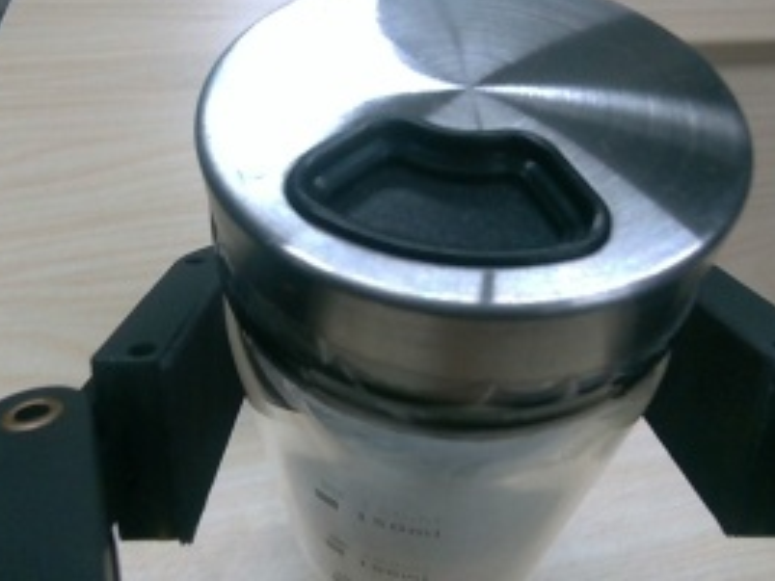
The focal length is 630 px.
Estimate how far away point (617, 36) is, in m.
0.082
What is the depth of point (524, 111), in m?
0.073
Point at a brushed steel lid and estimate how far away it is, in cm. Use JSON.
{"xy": [475, 140], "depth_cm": 7.0}
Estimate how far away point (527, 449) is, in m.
0.070
